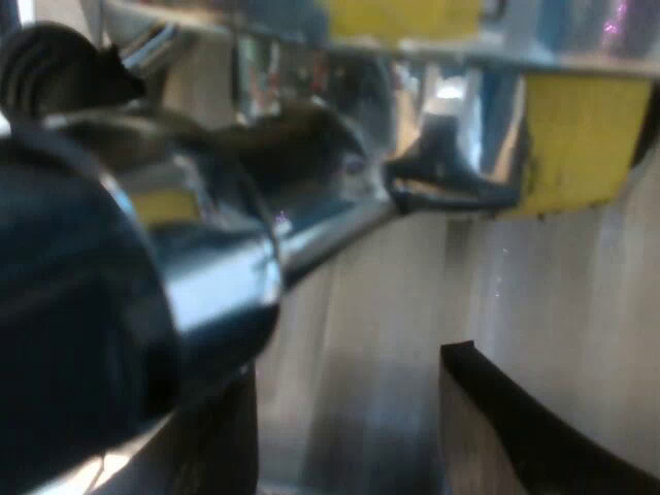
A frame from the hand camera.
Distance of the spot at [546, 393] from the lens? 6.6 inches.
So how far away from us is the spot at [444, 336] in this picture? 6.6 inches.
Depth to the espresso machine located at [578, 268], please. 6.2 inches.
What's the camera's distance to the spot at [53, 76]? 5.6 inches.
